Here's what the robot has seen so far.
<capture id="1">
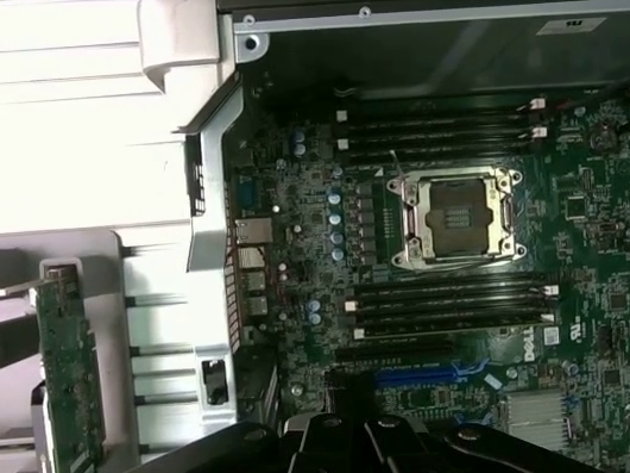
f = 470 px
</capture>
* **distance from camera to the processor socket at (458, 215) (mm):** 349
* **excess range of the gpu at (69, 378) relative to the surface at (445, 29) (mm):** 96
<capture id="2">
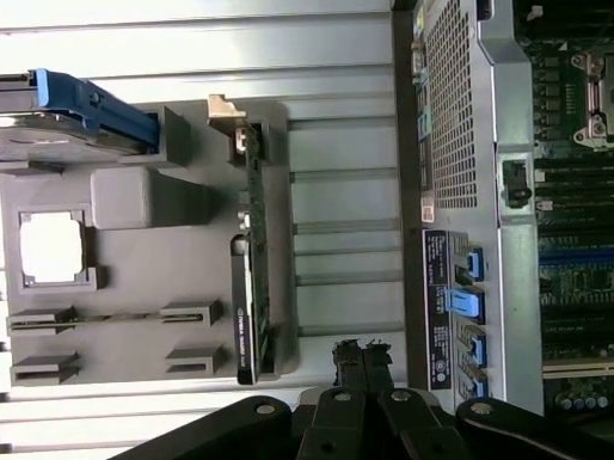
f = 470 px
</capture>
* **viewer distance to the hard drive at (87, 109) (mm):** 228
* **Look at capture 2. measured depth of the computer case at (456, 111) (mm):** 242
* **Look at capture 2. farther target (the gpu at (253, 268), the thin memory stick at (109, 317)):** thin memory stick
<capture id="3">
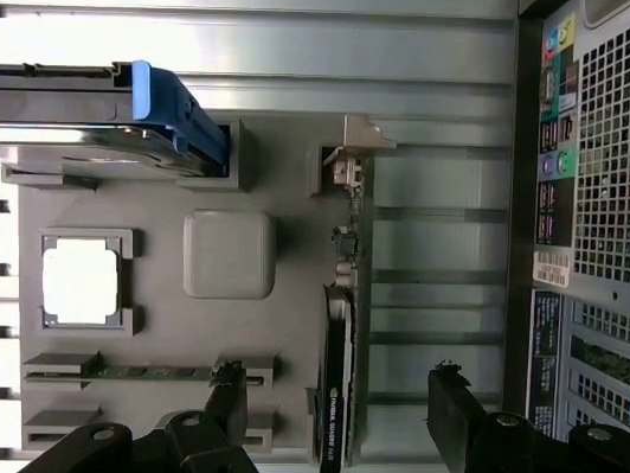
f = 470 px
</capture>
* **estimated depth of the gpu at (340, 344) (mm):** 215
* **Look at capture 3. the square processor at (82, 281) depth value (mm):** 270
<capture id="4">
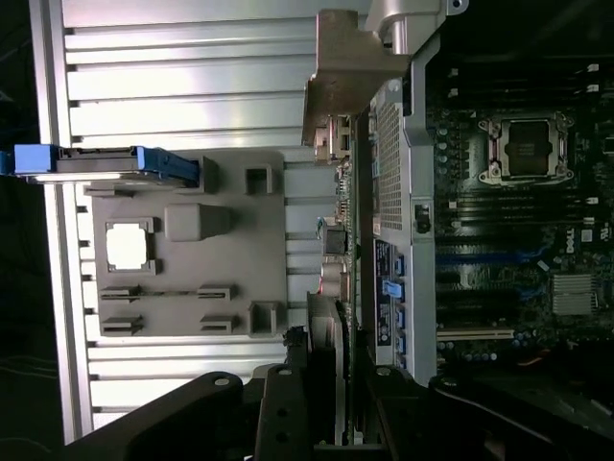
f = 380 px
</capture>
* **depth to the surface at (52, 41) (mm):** 424
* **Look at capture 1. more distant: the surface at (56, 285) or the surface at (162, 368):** surface at (162, 368)
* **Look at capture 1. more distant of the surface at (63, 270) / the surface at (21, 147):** surface at (21, 147)
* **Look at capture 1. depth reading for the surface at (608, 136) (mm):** 348
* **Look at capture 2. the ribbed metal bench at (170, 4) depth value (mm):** 361
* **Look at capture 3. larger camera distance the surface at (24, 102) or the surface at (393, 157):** surface at (393, 157)
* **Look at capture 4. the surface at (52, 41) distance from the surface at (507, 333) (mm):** 602
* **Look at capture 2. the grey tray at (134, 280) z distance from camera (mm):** 364
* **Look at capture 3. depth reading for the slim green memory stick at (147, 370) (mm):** 279
